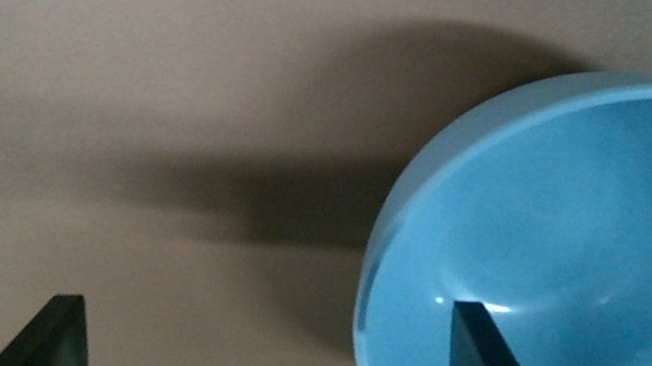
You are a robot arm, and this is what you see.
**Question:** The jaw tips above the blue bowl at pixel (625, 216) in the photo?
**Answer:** no

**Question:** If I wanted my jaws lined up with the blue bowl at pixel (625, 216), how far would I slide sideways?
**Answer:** right by 4.5 in

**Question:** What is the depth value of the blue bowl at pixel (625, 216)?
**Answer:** 8.0 in

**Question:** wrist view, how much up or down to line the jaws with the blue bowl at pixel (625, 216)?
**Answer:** up by 0.8 in

